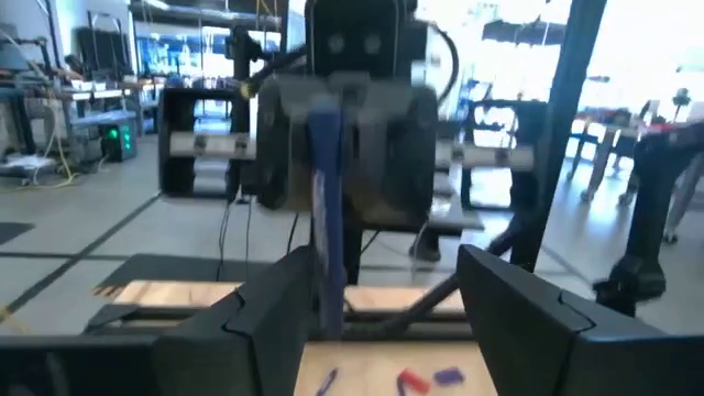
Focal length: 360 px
What's the distance between the spot at pixel [43, 129] and the spot at pixel [267, 230]?
[A] 1.21 m
[B] 0.55 m
[C] 2.66 m
[D] 5.82 m
Answer:
[C]
I want to know how far the spot at pixel [579, 155] is from the spot at pixel [677, 300].
[A] 0.56 m
[B] 1.22 m
[C] 5.68 m
[D] 2.63 m
Answer:
[D]
I'm checking: the spot at pixel [579, 155] further than 10 m from the camera?
[A] No
[B] Yes
Answer:
[A]
